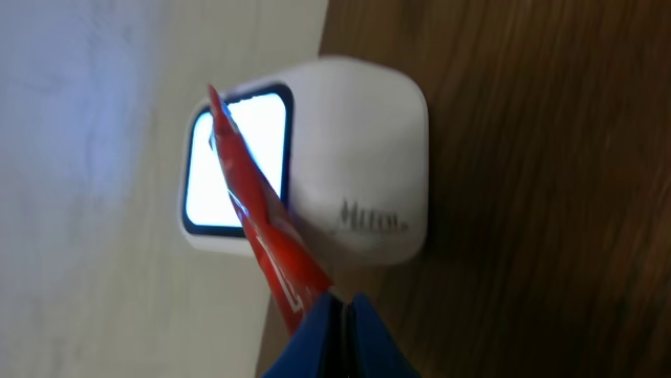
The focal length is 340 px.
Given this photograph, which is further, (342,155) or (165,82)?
(165,82)

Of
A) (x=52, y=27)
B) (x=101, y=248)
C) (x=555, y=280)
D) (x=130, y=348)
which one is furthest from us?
(x=130, y=348)

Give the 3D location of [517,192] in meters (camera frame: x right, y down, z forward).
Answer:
(0.069, 0.001, 0.131)

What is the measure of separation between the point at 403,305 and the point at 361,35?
176 mm

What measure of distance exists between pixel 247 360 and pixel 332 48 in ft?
0.91

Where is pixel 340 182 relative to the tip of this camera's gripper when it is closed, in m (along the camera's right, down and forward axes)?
(0.002, -0.037, 0.043)

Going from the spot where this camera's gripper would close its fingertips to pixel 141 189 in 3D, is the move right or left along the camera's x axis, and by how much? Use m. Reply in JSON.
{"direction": "left", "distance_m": 0.132}

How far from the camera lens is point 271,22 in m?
0.25

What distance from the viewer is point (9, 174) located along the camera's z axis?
19.2cm

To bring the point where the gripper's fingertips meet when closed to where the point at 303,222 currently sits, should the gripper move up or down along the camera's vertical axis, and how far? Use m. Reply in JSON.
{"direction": "up", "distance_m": 0.020}

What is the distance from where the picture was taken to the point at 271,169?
5.92 inches

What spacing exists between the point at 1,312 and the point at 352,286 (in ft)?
0.70

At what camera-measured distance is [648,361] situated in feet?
0.31

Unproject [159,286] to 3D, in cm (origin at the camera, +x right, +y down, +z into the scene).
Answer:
(-13.2, 7.2, 25.1)

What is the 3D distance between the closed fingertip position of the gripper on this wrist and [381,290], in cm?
9.8

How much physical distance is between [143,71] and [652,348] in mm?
270

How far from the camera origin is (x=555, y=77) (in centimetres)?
12.4

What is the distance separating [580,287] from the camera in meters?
0.11

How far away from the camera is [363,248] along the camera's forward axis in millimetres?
140

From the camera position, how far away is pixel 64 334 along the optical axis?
0.23 metres

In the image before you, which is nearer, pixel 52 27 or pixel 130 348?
pixel 52 27

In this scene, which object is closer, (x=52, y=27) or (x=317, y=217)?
(x=317, y=217)

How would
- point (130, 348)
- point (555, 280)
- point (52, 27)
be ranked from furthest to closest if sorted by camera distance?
point (130, 348)
point (52, 27)
point (555, 280)

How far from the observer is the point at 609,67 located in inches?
4.36

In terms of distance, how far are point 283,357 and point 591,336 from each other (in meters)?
0.10

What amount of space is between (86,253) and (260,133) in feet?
0.52

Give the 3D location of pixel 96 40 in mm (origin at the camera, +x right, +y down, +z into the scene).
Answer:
(-142, -87, 198)
